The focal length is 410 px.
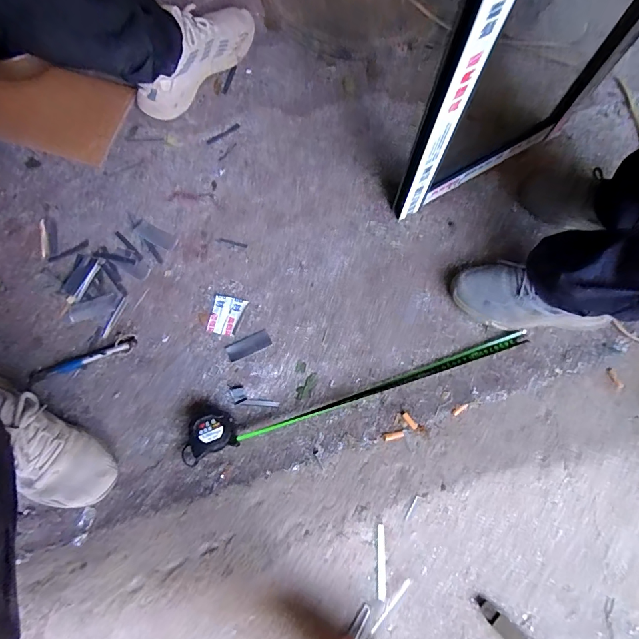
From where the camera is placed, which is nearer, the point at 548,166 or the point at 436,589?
the point at 436,589

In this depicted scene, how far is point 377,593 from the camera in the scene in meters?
0.57

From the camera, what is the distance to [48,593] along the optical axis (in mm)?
567

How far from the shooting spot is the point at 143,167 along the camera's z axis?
0.78m

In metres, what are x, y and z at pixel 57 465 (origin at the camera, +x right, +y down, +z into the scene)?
(-0.383, 0.214, 0.591)

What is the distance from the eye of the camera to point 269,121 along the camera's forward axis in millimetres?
824

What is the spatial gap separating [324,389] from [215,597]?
13.12 inches

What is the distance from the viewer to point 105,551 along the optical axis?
596mm

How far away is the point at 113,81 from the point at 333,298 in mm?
608

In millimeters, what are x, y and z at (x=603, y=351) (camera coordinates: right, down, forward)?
(496, 56, 706)

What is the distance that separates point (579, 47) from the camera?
92.0cm

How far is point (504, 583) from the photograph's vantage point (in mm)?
587

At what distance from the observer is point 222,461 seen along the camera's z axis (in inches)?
25.47

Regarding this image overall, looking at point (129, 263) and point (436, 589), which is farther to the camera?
point (129, 263)

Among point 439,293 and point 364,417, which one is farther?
point 439,293

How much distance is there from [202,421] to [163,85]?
2.054ft

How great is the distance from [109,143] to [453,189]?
0.69m

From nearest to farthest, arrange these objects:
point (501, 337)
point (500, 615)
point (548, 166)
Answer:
point (500, 615), point (501, 337), point (548, 166)

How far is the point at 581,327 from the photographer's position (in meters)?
0.71

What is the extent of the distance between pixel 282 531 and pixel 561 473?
0.43m

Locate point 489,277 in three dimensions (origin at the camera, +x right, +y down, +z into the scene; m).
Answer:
(0.292, -0.073, 0.694)

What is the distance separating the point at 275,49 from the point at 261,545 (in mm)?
963

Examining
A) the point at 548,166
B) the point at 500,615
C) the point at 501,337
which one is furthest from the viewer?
the point at 548,166
